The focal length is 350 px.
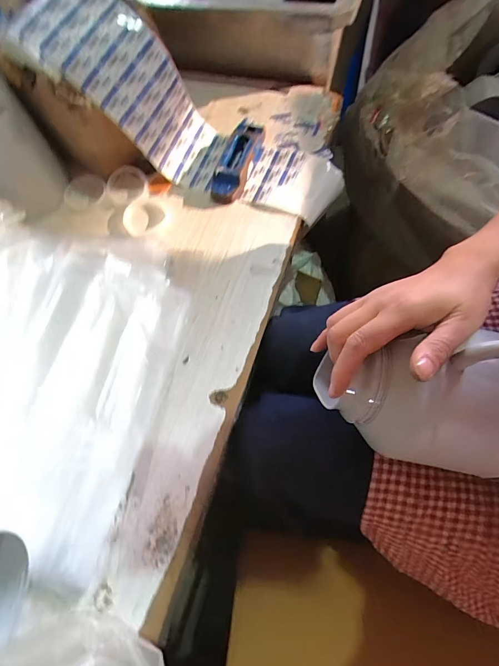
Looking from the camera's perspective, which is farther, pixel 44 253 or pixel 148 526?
pixel 44 253

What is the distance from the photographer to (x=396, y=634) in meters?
0.44

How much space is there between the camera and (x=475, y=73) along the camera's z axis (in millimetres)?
813

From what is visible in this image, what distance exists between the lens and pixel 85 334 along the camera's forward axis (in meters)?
0.41

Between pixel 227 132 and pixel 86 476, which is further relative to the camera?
pixel 227 132

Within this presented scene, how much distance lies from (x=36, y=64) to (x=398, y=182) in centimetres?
53.1

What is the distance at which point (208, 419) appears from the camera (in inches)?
15.00

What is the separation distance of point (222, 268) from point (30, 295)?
229 mm

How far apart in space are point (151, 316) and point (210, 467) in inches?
7.38

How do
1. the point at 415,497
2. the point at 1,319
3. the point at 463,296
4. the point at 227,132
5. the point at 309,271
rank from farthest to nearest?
the point at 309,271, the point at 227,132, the point at 1,319, the point at 415,497, the point at 463,296

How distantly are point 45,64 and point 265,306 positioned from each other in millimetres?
365

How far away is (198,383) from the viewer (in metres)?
0.40

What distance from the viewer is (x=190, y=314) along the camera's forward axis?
0.43m

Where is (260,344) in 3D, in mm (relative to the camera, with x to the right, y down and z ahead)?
(13, 14, 414)

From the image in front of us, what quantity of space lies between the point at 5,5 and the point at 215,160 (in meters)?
0.33

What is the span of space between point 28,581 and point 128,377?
208 millimetres

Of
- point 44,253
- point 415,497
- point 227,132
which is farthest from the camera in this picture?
point 227,132

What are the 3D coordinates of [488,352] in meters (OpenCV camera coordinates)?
(0.169, 0.014, 0.249)

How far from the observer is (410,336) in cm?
29.1

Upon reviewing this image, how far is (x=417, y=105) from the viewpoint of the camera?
0.58 metres

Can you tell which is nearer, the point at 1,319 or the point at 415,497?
the point at 415,497

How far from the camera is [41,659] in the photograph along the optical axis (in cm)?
28.6

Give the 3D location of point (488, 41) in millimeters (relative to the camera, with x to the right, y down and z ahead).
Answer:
(513, -626, 756)
